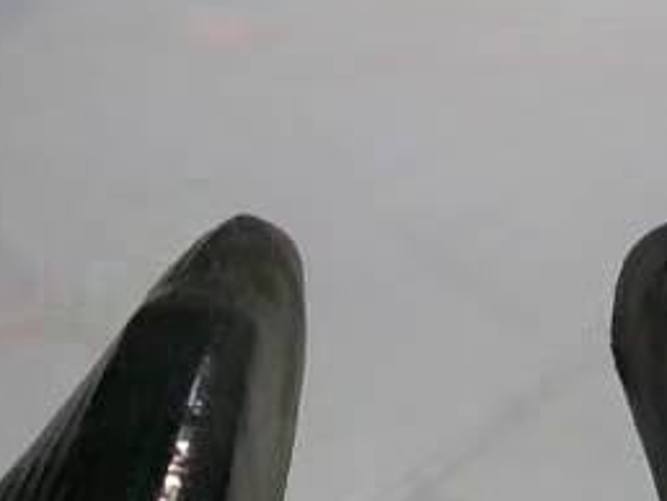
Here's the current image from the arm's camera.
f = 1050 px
[request] What distance is pixel (634, 300) from the camera at? Round it.
[reply] approx. 10 cm
[request] From the camera, how far is pixel (236, 378)? Round it.
[reply] approx. 7 cm
[request] Which one is more in the foreground, pixel (47, 445) or pixel (412, 117)?
[reply] pixel (47, 445)
[request] Depth ordering question: pixel (133, 437) in front of pixel (440, 238) relative to the camera?
[reply] yep
